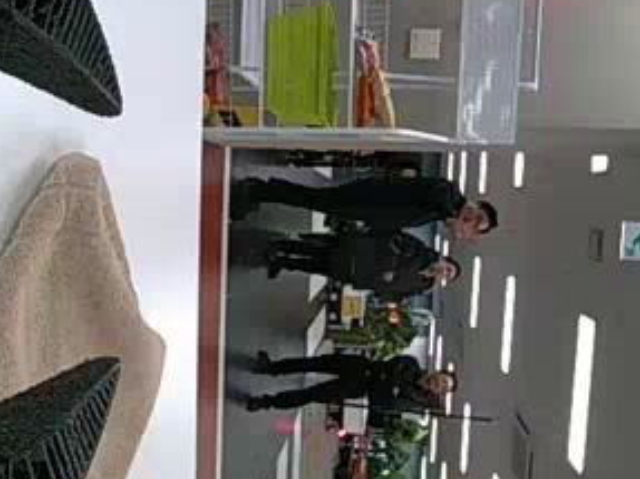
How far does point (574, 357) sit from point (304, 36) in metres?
3.865

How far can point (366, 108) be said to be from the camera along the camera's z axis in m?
1.467

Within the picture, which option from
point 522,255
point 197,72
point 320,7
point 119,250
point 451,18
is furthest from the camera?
point 522,255

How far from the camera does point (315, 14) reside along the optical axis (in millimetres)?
1435

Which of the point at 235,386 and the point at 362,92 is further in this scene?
the point at 235,386

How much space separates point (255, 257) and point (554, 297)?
2943mm

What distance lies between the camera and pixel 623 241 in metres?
2.892

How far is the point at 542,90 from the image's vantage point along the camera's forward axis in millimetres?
2000

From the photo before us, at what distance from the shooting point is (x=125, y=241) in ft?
1.491

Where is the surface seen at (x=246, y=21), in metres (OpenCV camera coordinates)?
(-0.282, -0.837, 1.832)

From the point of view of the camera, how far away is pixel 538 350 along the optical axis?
198.13 inches

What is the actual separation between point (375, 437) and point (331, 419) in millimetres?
703

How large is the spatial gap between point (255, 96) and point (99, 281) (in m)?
1.903

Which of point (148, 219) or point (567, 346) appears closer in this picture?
point (148, 219)

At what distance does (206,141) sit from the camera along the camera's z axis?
9.079ft

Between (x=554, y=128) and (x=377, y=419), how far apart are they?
5899mm

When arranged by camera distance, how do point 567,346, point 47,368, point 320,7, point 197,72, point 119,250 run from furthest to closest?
point 567,346
point 320,7
point 197,72
point 119,250
point 47,368

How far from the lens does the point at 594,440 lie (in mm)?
3655

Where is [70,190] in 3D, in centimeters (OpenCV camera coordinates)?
(-17.0, -3.3, 32.5)

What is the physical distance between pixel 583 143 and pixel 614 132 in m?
0.300

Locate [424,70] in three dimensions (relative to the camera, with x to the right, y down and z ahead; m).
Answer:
(0.452, -0.734, 2.087)

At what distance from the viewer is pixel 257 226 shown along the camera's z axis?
395.2 centimetres

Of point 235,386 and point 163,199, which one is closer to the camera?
point 163,199
